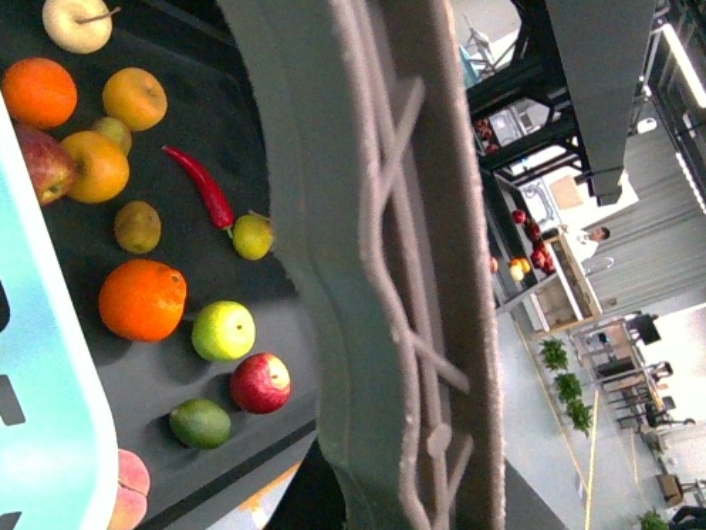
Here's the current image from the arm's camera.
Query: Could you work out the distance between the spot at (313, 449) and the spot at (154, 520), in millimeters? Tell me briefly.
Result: As the crow flies, the spot at (313, 449) to the spot at (154, 520) is 585 millimeters.
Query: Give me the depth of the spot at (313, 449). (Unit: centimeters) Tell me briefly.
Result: The z-distance from the camera to the spot at (313, 449) is 7.8 centimeters.
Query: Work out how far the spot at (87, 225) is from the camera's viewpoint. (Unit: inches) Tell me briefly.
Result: The camera is separated from the spot at (87, 225) by 26.1 inches.
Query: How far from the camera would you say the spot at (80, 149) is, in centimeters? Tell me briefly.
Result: Measured from the camera, the spot at (80, 149) is 61.7 centimeters away.
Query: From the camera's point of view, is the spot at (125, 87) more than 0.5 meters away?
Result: Yes
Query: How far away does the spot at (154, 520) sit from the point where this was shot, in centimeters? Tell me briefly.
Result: The spot at (154, 520) sits 57.2 centimeters from the camera.
